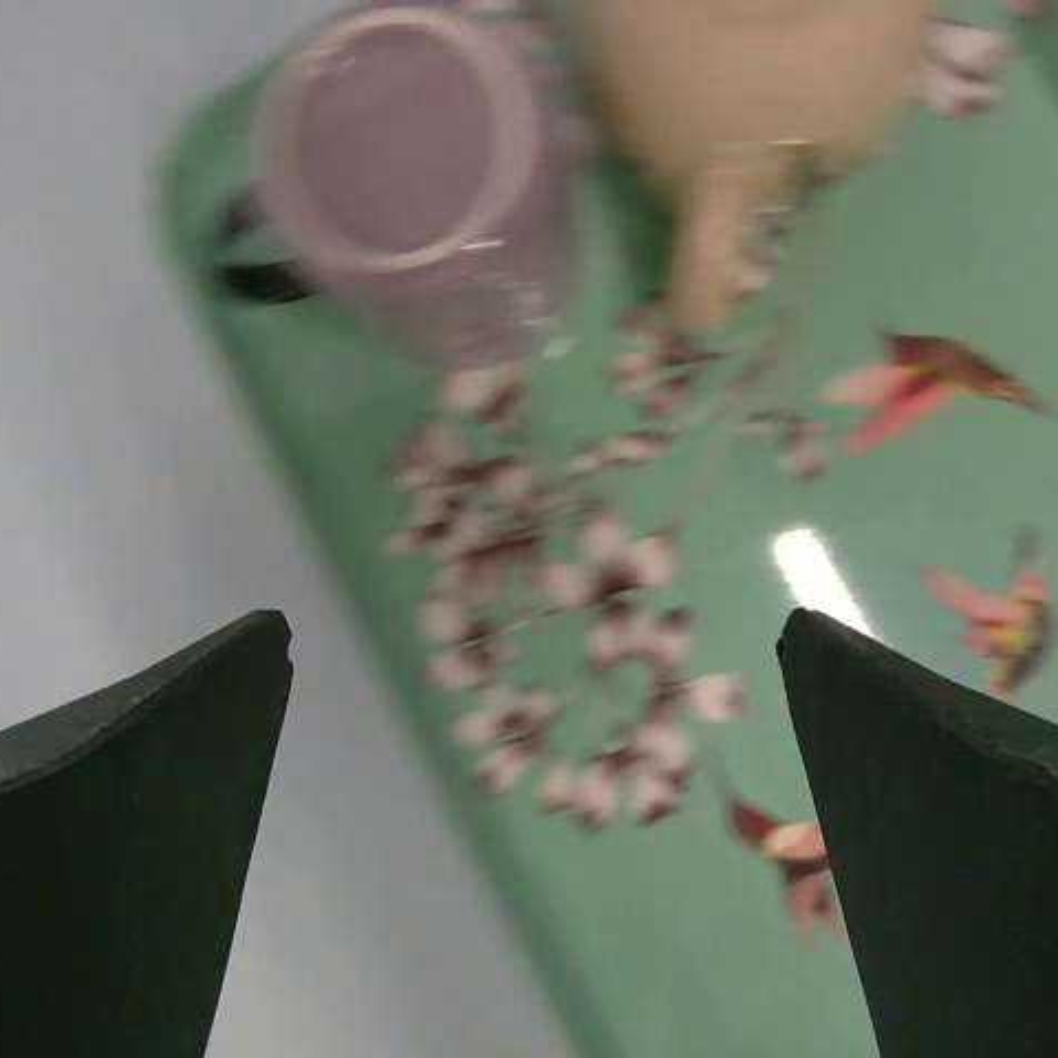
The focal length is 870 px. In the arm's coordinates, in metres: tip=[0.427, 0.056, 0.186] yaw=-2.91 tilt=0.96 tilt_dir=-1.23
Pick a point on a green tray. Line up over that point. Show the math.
Green tray: pixel (1052, 516)
Going straight down, the gripper lands at: (609, 611)
Offset right in the image ≈ 0.148 m
Offset up in the image ≈ 0.032 m
Image right, in the arm's axes = (cos(yaw), sin(yaw)) = (cos(-2.91), sin(-2.91)) = (-0.973, -0.230)
Image up, in the arm's axes = (-sin(yaw), cos(yaw)) = (0.230, -0.973)
Move = offset right * image right + offset up * image up = 0.148 * (-0.973, -0.230) + 0.032 * (0.230, -0.973) = (-0.137, -0.065) m
New position = tip + move = (0.427, 0.056) + (-0.137, -0.065) = (0.290, -0.009) m
Length of the move = sqrt((-0.137)^2 + (-0.065)^2) = 0.152 m
Lined up already (within 0.02 m)? 0.152 >= 0.02, so no
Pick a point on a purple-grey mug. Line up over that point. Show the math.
Purple-grey mug: pixel (415, 153)
Going straight down, the gripper lands at: (609, 611)
Offset right in the image ≈ -0.041 m
Offset up in the image ≈ 0.121 m
Image right, in the arm's axes = (cos(yaw), sin(yaw)) = (cos(-2.91), sin(-2.91)) = (-0.973, -0.230)
Image up, in the arm's axes = (-sin(yaw), cos(yaw)) = (0.230, -0.973)
Move = offset right * image right + offset up * image up = -0.041 * (-0.973, -0.230) + 0.121 * (0.230, -0.973) = (0.068, -0.108) m
New position = tip + move = (0.427, 0.056) + (0.068, -0.108) = (0.495, -0.052) m
Length of the move = sqrt(0.068^2 + (-0.108)^2) = 0.128 m
Lined up already (within 0.02 m)? 0.128 >= 0.02, so no
